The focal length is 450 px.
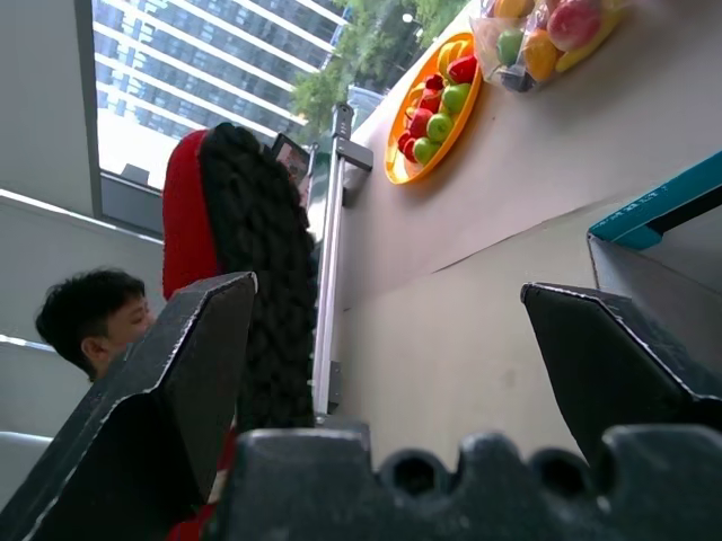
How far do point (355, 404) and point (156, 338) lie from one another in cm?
41.0

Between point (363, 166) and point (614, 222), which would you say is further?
point (363, 166)

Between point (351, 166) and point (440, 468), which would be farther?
point (351, 166)

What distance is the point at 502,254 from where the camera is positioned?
0.318 metres

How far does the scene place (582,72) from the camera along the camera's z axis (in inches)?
11.90

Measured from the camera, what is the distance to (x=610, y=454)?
0.173ft

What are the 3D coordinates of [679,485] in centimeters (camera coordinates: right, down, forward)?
(3.6, 2.4, 4.9)

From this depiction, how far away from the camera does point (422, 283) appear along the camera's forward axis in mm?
421

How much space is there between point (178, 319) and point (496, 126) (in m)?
0.383

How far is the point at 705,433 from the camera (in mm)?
53

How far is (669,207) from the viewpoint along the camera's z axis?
15.7 cm

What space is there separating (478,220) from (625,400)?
308 millimetres

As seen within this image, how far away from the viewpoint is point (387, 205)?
1.854 ft

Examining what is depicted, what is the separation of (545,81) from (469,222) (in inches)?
4.71

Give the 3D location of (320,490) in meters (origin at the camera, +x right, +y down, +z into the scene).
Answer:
(-0.004, 0.024, 0.047)

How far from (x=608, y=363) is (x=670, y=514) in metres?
0.030

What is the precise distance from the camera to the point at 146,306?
839 mm

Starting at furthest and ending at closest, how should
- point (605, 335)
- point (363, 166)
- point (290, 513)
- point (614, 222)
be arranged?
point (363, 166)
point (614, 222)
point (605, 335)
point (290, 513)

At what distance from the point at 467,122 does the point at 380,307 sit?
0.696 ft

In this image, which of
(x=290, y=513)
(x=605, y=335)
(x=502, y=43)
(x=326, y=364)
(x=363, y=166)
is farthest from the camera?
(x=363, y=166)

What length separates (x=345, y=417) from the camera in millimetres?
461

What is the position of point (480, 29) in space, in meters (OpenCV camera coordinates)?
(0.103, -0.198, 0.365)
